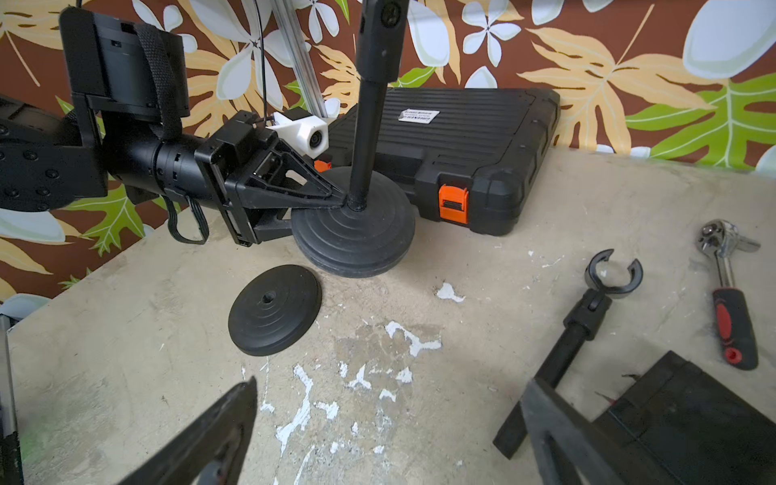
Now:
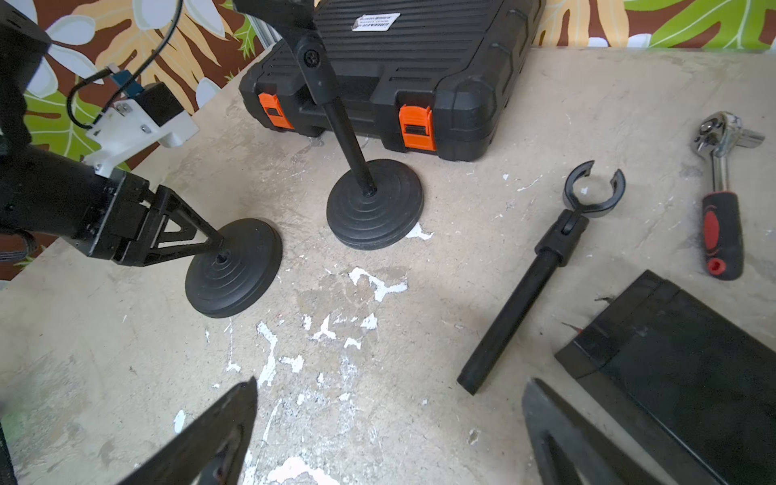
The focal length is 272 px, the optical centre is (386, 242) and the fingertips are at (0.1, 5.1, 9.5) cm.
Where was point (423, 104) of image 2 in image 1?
[462, 185]
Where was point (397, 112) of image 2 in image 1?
[437, 190]
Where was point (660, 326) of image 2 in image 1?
[688, 404]
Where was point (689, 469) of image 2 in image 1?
out of view
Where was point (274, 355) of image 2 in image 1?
[309, 398]
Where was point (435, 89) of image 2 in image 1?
[472, 176]
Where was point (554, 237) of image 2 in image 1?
[581, 312]
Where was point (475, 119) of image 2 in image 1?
[507, 203]
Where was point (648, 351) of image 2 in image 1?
[679, 427]
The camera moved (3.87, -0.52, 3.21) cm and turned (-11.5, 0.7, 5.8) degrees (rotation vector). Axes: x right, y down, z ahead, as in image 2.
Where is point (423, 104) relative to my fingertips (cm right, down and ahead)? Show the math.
Match in image 1: (462, 185)
Lens distortion: small
Without the rotation = (462, 185) rotated by (11.5, -0.7, -5.8) degrees = (454, 117)
Parallax in x = 454 - 423 = 31 px
Pixels from centre = 454 - 386 = 68 px
Depth = (focal length * move right - pixels from centre * move ahead) / parallax = (272 * 3.87 - 68 * 3.21) / 31 = (1052.64 - 218.28) / 31 = 834.36 / 31 = 26.9 cm
Right of the camera ~ 3.7 cm
Down from the camera ~ -12.7 cm
From the fingertips = (right, down, depth) - fingertips = (3.7, -12.7, 26.9) - (0.1, 5.1, 9.5) = (3.6, -17.8, 17.4) cm
If I closed now, would that point be between the fingertips? no
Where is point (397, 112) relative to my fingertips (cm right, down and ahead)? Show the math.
Match in image 1: (437, 190)
Lens distortion: small
Without the rotation = (437, 190) rotated by (11.5, -0.7, -5.8) degrees = (428, 125)
Parallax in x = 428 - 397 = 31 px
Pixels from centre = 428 - 386 = 42 px
Depth = (focal length * move right - pixels from centre * move ahead) / parallax = (272 * 3.87 - 42 * 3.21) / 31 = (1052.64 - 134.82) / 31 = 917.82 / 31 = 29.6 cm
Right of the camera ~ 1.2 cm
Down from the camera ~ -13.1 cm
From the fingertips = (right, down, depth) - fingertips = (1.2, -13.1, 29.6) - (0.1, 5.1, 9.5) = (1.1, -18.2, 20.1) cm
If I closed now, would that point be between the fingertips? no
